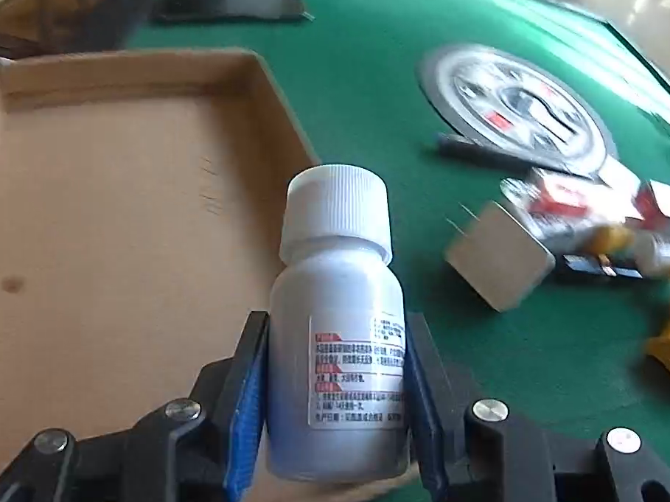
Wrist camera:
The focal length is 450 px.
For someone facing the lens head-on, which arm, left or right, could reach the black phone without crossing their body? right
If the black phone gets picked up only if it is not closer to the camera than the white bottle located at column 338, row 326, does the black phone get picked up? yes
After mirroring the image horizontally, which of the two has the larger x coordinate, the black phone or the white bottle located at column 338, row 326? the black phone
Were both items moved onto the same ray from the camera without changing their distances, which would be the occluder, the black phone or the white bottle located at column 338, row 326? the white bottle
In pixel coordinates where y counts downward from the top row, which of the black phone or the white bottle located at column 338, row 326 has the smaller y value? the black phone
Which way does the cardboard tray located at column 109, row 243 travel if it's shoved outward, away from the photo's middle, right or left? left
